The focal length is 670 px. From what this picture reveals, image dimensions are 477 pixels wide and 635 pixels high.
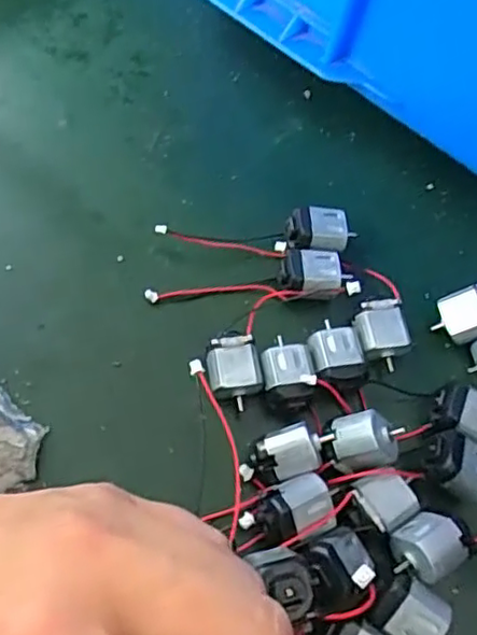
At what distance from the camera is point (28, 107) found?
312mm

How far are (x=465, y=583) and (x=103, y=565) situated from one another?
0.158 m

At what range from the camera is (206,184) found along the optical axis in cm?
30.2

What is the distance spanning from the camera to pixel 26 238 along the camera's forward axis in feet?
0.938

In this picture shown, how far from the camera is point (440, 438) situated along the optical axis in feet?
0.821

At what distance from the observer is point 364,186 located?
0.997 ft

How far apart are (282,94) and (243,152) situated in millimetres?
39

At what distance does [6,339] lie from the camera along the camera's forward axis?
0.267 metres

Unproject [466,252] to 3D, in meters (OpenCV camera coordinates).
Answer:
(0.098, -0.029, 0.297)

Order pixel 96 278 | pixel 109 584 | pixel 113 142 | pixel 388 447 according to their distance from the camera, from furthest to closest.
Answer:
pixel 113 142 → pixel 96 278 → pixel 388 447 → pixel 109 584

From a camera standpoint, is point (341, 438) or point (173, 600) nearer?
point (173, 600)

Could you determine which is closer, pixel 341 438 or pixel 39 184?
pixel 341 438

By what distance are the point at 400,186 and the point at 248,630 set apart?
218mm

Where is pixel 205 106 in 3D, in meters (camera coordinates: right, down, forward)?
(-0.016, -0.103, 0.319)

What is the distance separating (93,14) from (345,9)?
0.457ft

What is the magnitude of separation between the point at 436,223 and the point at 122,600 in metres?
0.223

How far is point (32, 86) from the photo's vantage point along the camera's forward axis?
0.317m

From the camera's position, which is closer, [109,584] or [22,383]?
[109,584]

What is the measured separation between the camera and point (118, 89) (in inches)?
12.54

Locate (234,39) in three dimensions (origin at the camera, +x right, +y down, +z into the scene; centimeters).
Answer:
(-0.2, -14.3, 33.6)

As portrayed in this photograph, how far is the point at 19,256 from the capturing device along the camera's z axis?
0.283m

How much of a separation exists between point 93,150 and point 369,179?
128 mm

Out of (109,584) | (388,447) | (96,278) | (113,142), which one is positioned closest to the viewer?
(109,584)
